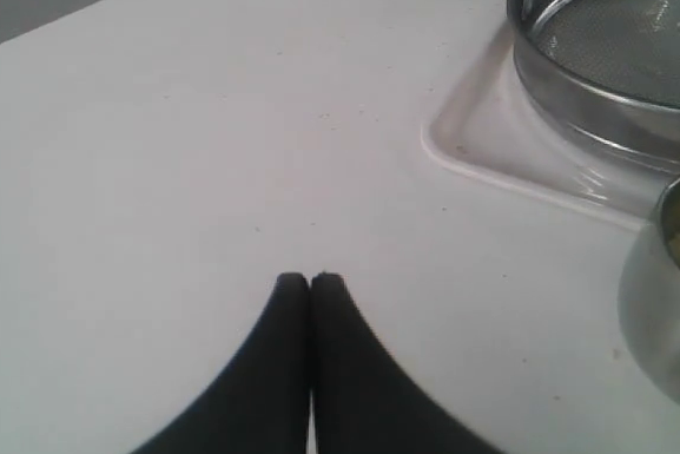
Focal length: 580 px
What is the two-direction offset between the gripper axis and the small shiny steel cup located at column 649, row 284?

The alignment correction needed for the small shiny steel cup located at column 649, row 284 in the end effector's frame is 11.0 cm right and 3.1 cm down.

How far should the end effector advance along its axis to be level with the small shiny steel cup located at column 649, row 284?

The small shiny steel cup located at column 649, row 284: 6.1 cm.

